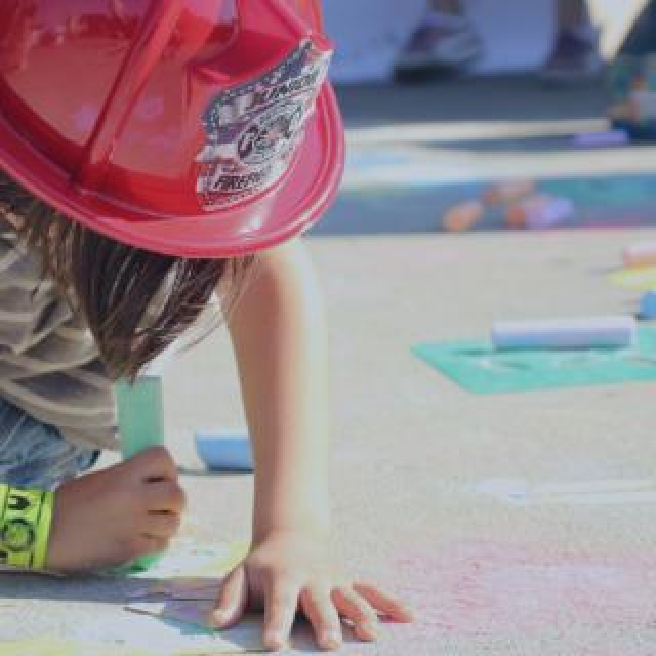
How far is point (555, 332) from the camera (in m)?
3.56
